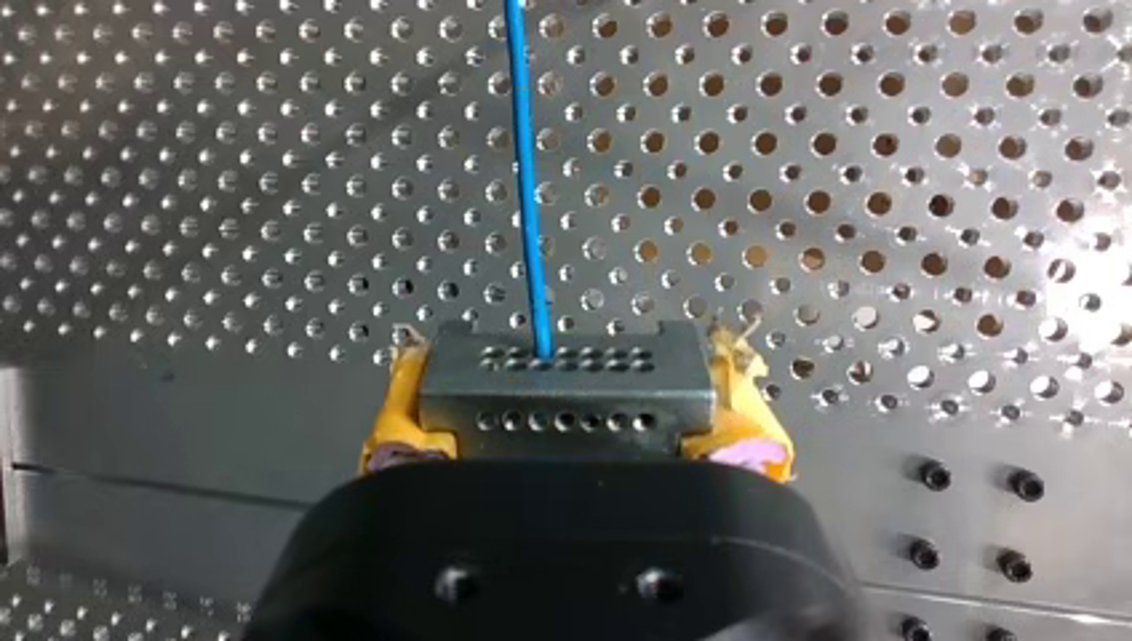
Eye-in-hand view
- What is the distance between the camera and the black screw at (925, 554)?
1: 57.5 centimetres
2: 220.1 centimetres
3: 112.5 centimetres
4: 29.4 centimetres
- 4
